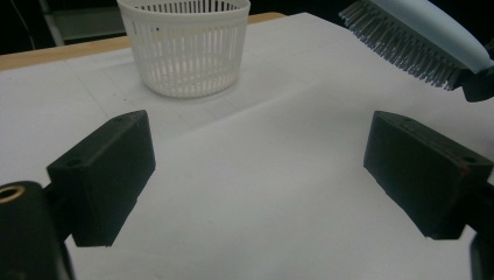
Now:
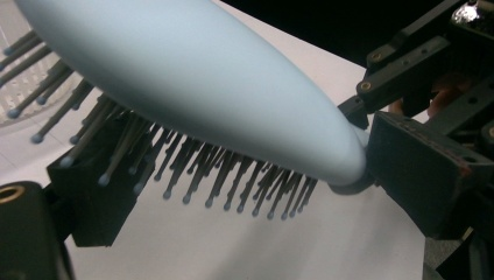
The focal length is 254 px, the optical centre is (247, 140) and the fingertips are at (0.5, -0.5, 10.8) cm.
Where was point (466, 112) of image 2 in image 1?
out of view
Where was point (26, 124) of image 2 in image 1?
[214, 97]
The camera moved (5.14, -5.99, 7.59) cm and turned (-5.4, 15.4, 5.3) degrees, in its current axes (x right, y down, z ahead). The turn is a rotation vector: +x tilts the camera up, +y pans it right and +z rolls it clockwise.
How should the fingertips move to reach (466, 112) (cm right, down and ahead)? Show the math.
Match in image 1: out of view, so can't triangulate
Depth ~ 10.5 cm
Right of the camera ~ 9.2 cm
Down from the camera ~ -1.2 cm
Offset = (right, down, depth) - fingertips = (9.2, -1.2, 10.5) - (0.5, -0.5, 10.8) = (8.7, -0.7, -0.3) cm
Would the fingertips close on that exact spot? no
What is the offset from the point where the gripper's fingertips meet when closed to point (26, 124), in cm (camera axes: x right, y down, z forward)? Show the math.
Match in image 1: (214, 97)
Lens distortion: small
Corrected for the turn = (214, 97) rotated by (5.4, -15.4, -5.3) degrees = (133, 74)
Parallax in x = 133 - 26 = 107 px
Pixels from centre = 133 - 247 = -114 px
Depth = (focal length * move right - pixels from centre * move ahead) / parallax = (254 * 5.14 - (-114) * 7.59) / 107 = (1305.56 - (-865.26)) / 107 = 2170.82 / 107 = 20.3 cm
Right of the camera ~ -17.9 cm
Down from the camera ~ -1.3 cm
Offset = (right, down, depth) - fingertips = (-17.9, -1.3, 20.3) - (0.5, -0.5, 10.8) = (-18.4, -0.8, 9.5) cm
Would the fingertips close on that exact spot? no
